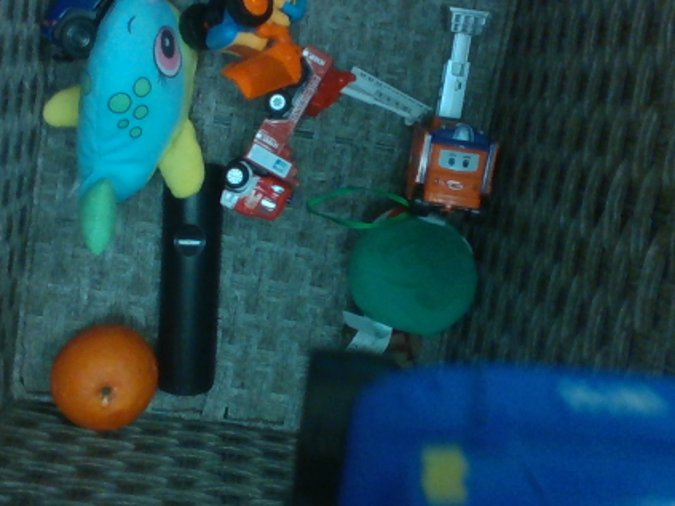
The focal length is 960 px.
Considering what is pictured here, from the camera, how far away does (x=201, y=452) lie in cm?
38.4

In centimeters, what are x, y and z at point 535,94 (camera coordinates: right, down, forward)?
(7.1, -5.7, 35.2)

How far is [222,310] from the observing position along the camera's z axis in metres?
0.408

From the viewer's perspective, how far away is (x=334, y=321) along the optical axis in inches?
16.27

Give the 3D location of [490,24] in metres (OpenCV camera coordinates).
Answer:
(0.061, -0.092, 0.393)

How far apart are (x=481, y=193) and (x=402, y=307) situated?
0.053 meters

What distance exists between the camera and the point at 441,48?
0.392 metres

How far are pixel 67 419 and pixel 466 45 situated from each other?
220mm

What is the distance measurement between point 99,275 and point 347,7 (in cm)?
14.8

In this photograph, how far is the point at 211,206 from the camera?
1.263 ft

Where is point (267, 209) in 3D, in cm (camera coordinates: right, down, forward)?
(-2.8, -1.7, 38.4)

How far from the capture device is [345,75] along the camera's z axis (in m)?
0.379

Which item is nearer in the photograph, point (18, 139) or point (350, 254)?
point (18, 139)

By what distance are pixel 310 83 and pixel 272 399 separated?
0.454 ft

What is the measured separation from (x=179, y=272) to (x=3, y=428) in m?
0.090

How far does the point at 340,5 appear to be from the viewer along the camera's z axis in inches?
15.06

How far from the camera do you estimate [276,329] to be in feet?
1.353

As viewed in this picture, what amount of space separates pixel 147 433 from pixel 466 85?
192 mm

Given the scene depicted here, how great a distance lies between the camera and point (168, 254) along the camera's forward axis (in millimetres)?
389
